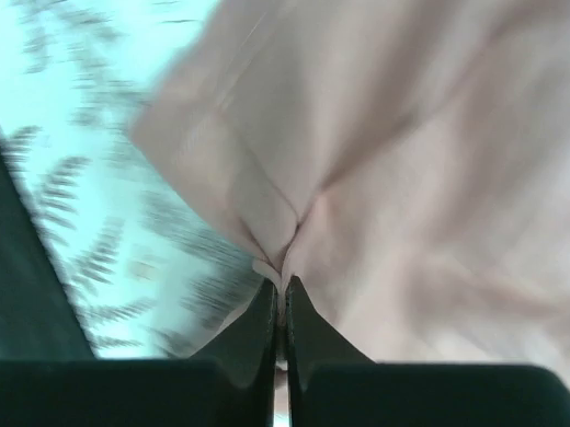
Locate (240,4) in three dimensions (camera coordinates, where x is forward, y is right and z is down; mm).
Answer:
(144, -15, -69)

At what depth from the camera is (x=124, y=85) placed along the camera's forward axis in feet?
0.532

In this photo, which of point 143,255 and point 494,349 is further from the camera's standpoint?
point 143,255

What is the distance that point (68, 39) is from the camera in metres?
0.158

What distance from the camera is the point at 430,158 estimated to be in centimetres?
14.1

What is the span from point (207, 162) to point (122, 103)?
41 mm

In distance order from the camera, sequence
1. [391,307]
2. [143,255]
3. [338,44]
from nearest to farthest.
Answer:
[338,44]
[391,307]
[143,255]

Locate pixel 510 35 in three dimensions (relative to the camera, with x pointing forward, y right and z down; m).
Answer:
(0.130, 0.067, -0.053)

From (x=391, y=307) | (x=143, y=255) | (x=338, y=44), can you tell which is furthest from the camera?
(x=143, y=255)

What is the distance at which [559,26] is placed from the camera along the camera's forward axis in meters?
0.126

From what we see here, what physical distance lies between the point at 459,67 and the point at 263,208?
0.079m

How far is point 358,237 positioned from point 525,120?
0.064 m

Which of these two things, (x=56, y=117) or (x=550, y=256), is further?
(x=56, y=117)

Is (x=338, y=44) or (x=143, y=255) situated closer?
(x=338, y=44)

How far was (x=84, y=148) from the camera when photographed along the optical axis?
173mm

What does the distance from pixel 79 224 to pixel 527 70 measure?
0.180m

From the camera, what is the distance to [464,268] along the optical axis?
0.151 meters

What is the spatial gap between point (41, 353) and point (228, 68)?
175 mm

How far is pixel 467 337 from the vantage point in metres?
0.157

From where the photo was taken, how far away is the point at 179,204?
17.2 cm

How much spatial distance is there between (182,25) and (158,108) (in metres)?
0.030

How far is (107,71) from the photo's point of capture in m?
0.161

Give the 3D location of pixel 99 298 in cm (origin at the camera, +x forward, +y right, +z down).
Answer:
(20.3, -8.8, 4.0)
